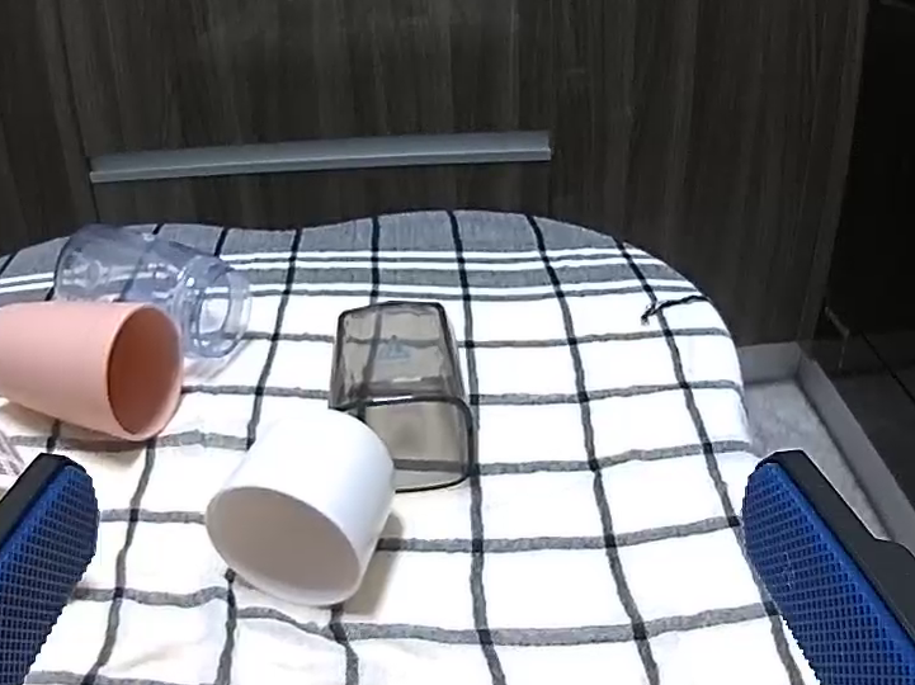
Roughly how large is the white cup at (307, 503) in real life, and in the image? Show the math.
Real size ≈ 6.1 cm
Edge pixels: (232, 474), (380, 532)
Apparent size = sqrt((380 - 232)^2 + (532 - 474)^2) = 159 px
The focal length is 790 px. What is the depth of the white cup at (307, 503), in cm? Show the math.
Distance = focal length * real size / apparent size = 790 * 6.1 / 159 = 30.3 cm
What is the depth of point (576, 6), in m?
0.86
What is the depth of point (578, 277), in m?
0.53
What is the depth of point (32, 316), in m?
0.39
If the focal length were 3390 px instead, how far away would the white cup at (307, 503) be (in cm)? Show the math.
Distance = focal length * real size / apparent size = 3390 * 6.1 / 159 = 130.1 cm
